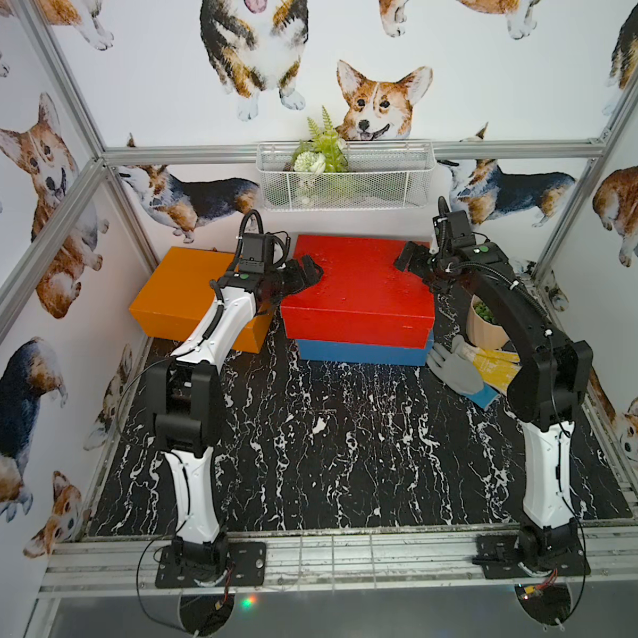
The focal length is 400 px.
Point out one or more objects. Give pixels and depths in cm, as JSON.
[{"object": "blue sponge under gloves", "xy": [486, 395], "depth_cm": 97.4}, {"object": "white wire mesh basket", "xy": [395, 174], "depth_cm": 85.7}]
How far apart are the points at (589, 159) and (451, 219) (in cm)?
51.2
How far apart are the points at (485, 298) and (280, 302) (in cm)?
43.3
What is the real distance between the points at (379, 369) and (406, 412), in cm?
13.3
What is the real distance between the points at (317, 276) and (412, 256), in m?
0.21
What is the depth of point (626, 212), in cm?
92.1
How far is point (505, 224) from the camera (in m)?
1.14
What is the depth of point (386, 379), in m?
1.01
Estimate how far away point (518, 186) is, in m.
1.05
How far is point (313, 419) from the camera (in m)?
0.94
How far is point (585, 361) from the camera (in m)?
0.56
